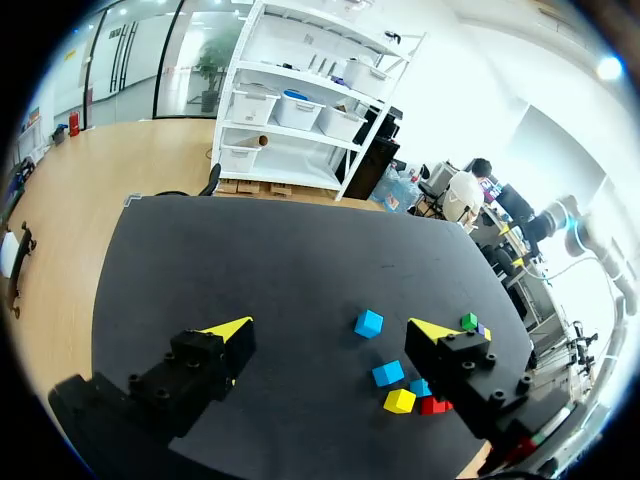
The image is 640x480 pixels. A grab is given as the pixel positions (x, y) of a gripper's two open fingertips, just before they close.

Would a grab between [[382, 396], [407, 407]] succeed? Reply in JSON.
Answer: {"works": true}

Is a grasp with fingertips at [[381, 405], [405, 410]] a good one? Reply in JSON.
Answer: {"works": true}

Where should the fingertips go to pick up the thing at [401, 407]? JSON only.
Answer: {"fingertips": [[389, 421], [401, 384]]}

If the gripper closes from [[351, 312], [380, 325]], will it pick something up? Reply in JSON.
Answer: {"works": true}

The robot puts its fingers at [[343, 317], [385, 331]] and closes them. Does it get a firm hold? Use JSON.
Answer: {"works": true}

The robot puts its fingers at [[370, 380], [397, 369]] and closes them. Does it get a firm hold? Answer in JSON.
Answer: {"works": true}

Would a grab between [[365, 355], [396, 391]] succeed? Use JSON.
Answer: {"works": false, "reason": "blocked"}

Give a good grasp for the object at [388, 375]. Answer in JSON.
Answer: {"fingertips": [[380, 360], [387, 389]]}

